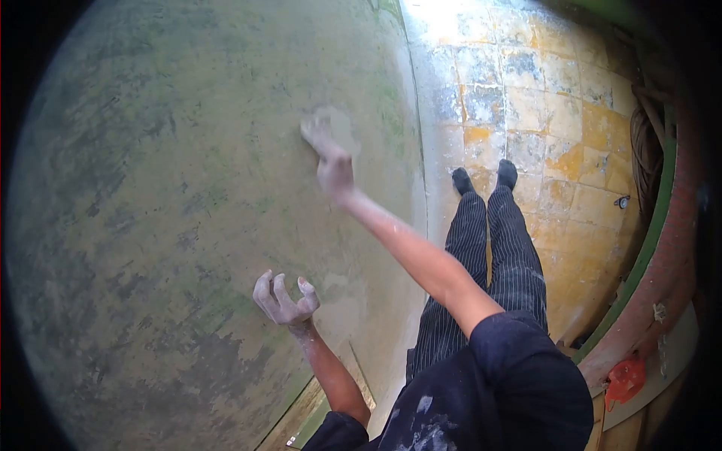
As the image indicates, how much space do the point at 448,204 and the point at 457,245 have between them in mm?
406

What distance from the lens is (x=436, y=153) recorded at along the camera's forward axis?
103.3cm

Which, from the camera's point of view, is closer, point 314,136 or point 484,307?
point 484,307

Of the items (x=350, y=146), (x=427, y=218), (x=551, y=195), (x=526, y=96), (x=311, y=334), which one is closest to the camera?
(x=311, y=334)

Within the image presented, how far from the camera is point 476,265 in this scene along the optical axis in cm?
69.5

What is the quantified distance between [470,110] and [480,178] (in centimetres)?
33.7

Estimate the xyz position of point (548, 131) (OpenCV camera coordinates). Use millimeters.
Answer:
(831, -463, 673)

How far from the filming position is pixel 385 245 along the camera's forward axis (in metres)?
0.39

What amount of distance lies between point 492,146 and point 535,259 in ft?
1.97

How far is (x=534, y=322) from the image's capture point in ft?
0.69

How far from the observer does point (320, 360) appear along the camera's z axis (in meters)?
0.38

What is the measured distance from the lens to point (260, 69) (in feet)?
0.88

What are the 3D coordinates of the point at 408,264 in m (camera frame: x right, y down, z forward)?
(0.081, 0.045, 0.372)

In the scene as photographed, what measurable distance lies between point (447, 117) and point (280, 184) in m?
0.88

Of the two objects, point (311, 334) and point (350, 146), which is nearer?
point (311, 334)

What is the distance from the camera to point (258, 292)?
12.36 inches

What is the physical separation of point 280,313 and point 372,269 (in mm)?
431

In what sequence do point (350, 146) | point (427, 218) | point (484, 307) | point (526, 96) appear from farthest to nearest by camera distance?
point (427, 218), point (526, 96), point (350, 146), point (484, 307)

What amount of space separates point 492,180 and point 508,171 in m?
0.10

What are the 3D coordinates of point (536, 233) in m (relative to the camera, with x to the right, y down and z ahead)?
(0.945, -0.016, 0.958)

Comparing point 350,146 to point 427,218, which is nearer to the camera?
point 350,146

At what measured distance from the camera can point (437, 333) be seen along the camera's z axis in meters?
0.52

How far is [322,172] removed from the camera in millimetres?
401
